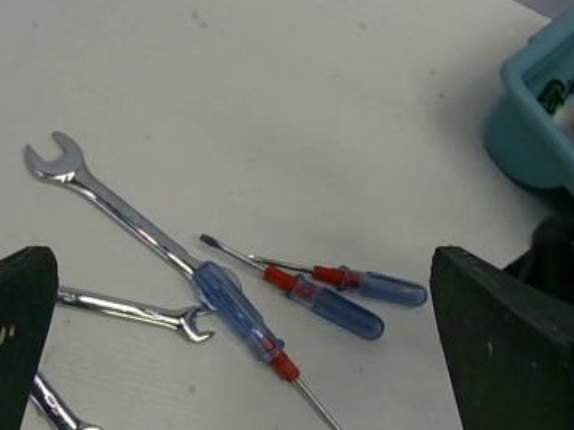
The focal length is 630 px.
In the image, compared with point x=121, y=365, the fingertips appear higher.
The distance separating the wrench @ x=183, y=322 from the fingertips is 28.9 centimetres.
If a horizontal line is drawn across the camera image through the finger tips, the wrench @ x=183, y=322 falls below it.
